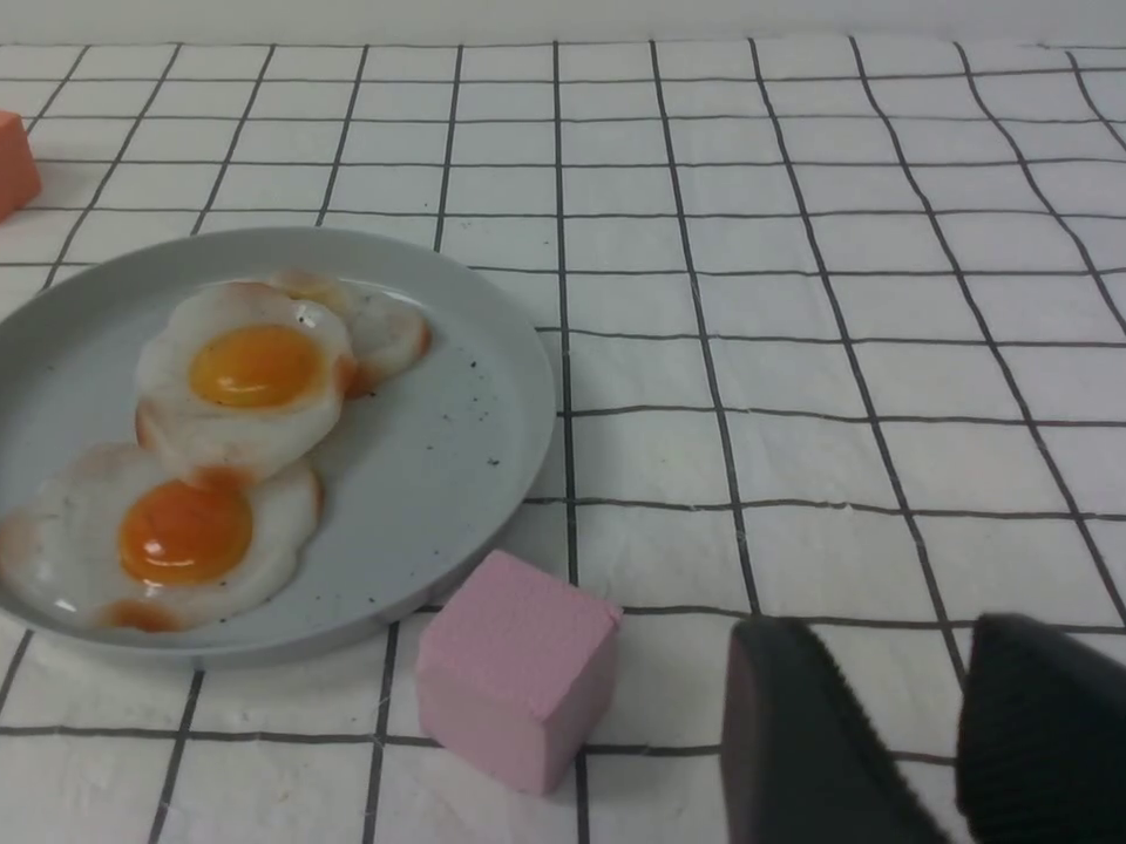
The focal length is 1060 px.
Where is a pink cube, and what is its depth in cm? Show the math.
Position in the image: (515, 675)
Endpoints: (465, 757), (566, 584)
Apparent size = sqrt((566 - 465)^2 + (757 - 584)^2) = 200 px
True size: about 4.7 cm
Distance = focal length * true size / apparent size = 1060 * 4.7 / 200 = 24.9 cm
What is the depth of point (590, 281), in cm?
39.3
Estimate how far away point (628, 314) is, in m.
0.378
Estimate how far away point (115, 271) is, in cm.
37.4
